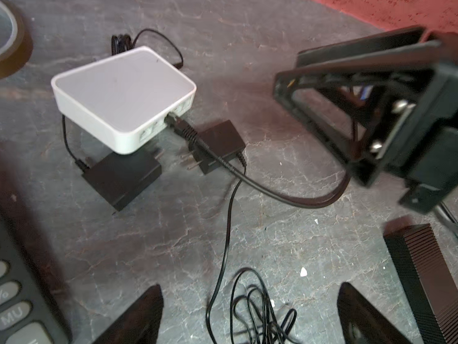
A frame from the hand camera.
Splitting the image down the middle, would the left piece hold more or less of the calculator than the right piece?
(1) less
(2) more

2

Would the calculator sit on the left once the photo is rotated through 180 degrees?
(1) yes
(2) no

2

